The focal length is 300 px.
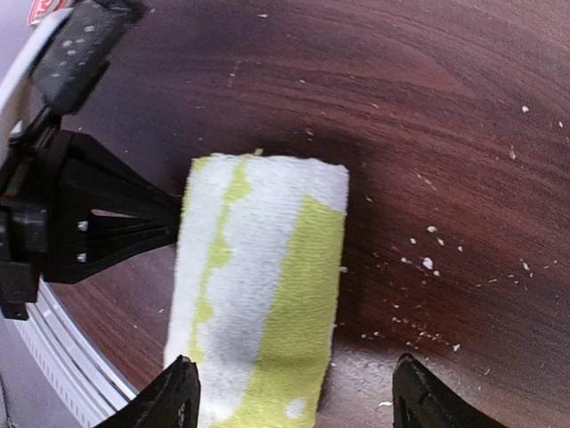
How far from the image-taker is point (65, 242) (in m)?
0.111

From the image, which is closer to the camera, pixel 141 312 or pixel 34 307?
pixel 141 312

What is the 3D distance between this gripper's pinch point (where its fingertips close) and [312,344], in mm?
23

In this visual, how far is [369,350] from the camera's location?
0.133 meters

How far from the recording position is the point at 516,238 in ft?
0.365

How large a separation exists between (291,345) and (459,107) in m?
0.130

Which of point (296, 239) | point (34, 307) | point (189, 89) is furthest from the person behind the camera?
point (34, 307)

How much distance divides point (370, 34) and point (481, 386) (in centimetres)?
19.1

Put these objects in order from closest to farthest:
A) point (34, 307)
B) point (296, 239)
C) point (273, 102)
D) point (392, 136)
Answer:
point (296, 239)
point (392, 136)
point (273, 102)
point (34, 307)

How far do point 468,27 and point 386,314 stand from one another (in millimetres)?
155

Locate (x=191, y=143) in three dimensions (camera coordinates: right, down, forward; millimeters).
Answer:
(-60, -42, 176)

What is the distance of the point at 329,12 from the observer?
0.148 m

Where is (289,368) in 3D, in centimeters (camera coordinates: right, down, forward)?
(0.0, 6.3, 11.0)

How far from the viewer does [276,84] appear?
0.517ft

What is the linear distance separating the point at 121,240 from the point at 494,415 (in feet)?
0.725

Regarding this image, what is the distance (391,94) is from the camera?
0.444ft

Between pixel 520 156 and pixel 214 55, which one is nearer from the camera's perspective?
pixel 520 156

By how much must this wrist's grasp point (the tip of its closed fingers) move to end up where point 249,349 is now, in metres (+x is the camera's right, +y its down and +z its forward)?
(-0.017, -0.002, 0.015)

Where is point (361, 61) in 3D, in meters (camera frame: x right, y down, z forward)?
(0.037, -0.078, 0.141)

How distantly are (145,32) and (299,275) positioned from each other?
0.775 feet

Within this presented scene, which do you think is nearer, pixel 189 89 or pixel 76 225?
pixel 76 225

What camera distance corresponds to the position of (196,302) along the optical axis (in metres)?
0.111

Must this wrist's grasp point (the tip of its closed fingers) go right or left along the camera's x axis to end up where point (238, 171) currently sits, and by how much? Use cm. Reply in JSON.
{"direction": "left", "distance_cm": 2.0}

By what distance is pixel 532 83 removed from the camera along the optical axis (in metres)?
0.108

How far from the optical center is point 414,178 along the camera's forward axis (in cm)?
13.0

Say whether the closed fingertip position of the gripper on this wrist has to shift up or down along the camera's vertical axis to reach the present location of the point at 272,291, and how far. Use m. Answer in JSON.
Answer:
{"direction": "up", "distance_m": 0.026}

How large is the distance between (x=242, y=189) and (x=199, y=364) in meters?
0.073
